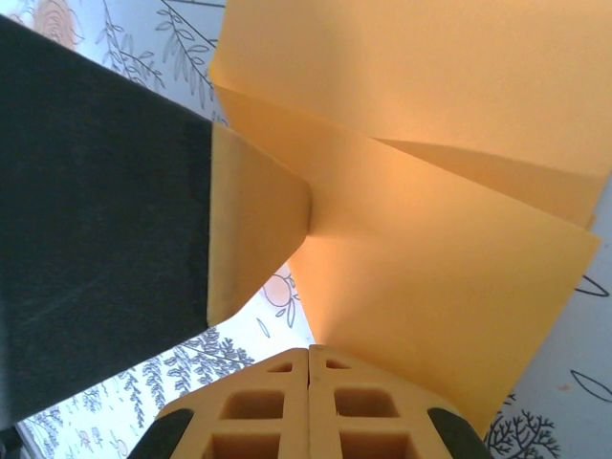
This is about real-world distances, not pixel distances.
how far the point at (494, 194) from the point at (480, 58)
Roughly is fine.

approx. 1 inch

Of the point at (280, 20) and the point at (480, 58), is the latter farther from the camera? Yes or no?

no

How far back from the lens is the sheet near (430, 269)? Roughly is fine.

approx. 3 inches

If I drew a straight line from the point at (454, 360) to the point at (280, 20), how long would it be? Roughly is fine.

approx. 4 inches

